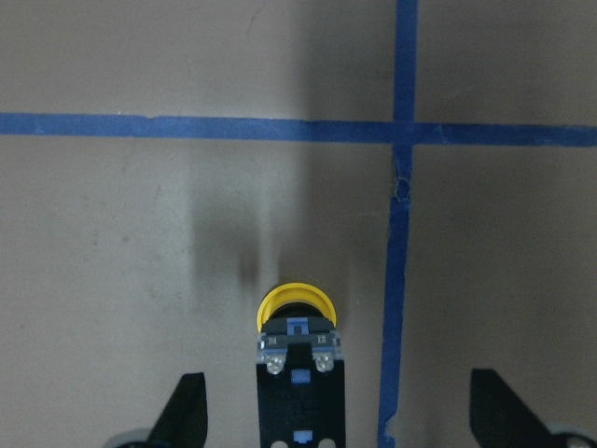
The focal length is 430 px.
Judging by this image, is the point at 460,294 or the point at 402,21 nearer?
the point at 402,21

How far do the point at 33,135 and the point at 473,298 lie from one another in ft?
0.767

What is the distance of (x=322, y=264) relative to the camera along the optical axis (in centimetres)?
22.1

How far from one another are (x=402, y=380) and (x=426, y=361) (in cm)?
1.6

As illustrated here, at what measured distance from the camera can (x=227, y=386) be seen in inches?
9.06

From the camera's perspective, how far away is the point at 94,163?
21.0 cm

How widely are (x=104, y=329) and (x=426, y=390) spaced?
0.173m

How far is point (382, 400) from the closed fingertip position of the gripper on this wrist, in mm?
88

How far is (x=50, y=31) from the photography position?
20.1 cm

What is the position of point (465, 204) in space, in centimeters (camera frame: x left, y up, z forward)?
(-8.2, 1.1, 21.8)

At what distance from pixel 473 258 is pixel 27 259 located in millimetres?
226

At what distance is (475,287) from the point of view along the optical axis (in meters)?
0.224

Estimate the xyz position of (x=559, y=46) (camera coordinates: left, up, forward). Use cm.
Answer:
(-12.4, 8.6, 20.7)

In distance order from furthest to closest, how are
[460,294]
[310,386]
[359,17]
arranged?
[460,294] → [359,17] → [310,386]

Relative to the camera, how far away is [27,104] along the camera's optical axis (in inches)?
8.07

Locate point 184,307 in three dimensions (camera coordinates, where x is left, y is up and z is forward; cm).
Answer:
(6.0, -4.2, 22.3)

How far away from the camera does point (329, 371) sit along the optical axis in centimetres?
15.9

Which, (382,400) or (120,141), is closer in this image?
(120,141)

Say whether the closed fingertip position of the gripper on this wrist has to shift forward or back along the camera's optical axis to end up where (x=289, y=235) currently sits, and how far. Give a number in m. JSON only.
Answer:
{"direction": "forward", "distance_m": 0.058}

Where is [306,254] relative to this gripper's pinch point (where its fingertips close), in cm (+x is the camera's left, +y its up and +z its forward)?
(1.0, 4.3, 6.0)

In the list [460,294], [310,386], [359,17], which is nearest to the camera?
[310,386]

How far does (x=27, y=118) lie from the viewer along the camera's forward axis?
206 mm

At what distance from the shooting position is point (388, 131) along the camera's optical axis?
0.693ft

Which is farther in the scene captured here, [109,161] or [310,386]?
[109,161]

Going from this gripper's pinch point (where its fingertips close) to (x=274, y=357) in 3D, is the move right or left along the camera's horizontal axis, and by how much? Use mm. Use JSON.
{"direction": "left", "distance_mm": 22}

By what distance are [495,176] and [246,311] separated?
143mm

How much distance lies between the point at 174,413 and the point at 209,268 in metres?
0.106
